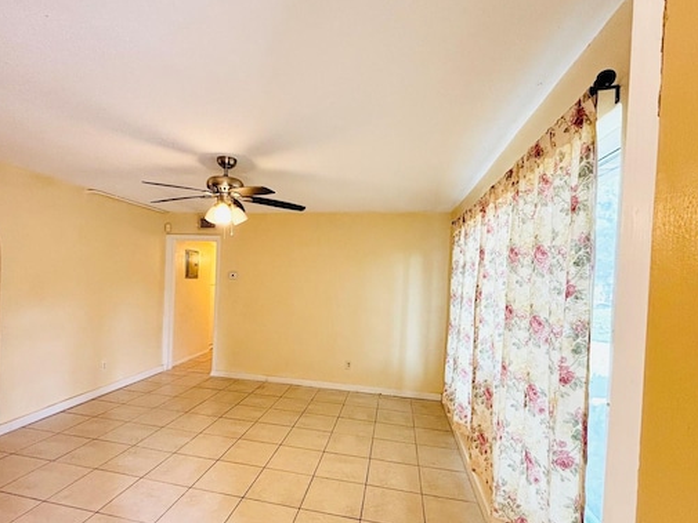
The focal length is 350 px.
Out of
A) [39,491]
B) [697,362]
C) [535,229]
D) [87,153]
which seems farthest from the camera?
[87,153]

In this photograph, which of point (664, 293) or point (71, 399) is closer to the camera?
point (664, 293)

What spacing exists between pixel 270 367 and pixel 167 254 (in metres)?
2.20

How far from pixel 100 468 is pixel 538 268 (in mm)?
3097

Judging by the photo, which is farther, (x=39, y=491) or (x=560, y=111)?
(x=39, y=491)

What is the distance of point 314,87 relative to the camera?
1.66 m

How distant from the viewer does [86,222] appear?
353 cm

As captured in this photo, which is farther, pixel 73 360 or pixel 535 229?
pixel 73 360

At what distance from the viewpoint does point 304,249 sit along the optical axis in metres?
4.61

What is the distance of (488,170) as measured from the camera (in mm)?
2762

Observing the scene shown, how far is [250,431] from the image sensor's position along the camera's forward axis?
3.11 m

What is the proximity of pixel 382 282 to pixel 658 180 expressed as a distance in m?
3.95

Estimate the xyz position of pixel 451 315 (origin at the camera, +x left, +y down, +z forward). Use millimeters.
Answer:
(-1039, 583, 3747)

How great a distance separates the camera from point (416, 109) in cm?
188

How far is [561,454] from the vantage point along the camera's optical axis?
1.25m

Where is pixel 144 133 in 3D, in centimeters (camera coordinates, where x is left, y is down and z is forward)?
(129, -80, 213)

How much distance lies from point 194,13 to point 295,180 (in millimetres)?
1904

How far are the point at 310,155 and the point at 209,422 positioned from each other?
2.68 metres

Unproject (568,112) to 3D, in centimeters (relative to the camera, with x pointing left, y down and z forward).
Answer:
(-79, -54, 140)

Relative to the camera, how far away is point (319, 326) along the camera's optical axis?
4.54 meters

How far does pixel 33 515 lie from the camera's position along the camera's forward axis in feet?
5.85

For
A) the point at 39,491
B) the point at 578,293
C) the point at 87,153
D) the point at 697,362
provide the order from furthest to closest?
the point at 87,153
the point at 39,491
the point at 578,293
the point at 697,362

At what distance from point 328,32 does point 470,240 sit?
7.16ft
